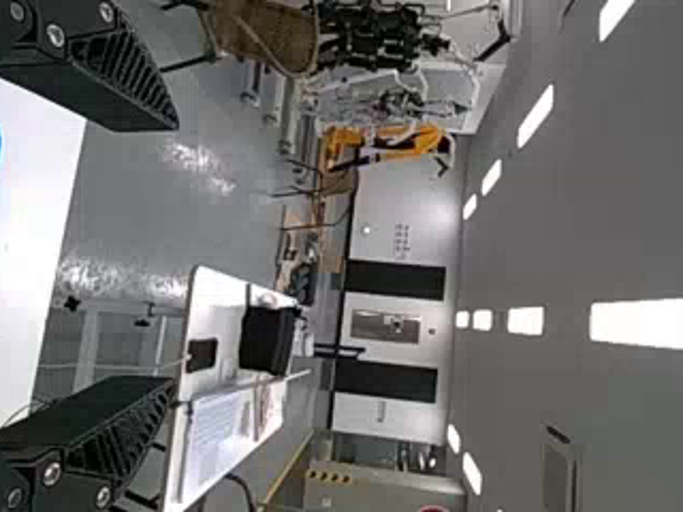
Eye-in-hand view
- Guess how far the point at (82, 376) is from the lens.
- 120.3 centimeters.
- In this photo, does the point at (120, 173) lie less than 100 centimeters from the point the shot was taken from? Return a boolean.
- False
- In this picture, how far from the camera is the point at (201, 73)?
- 258.3 centimeters.
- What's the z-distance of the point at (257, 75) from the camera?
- 332.8 centimeters.
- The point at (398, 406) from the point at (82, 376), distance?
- 877.7 centimeters.
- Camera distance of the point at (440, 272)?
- 940.6 centimeters.
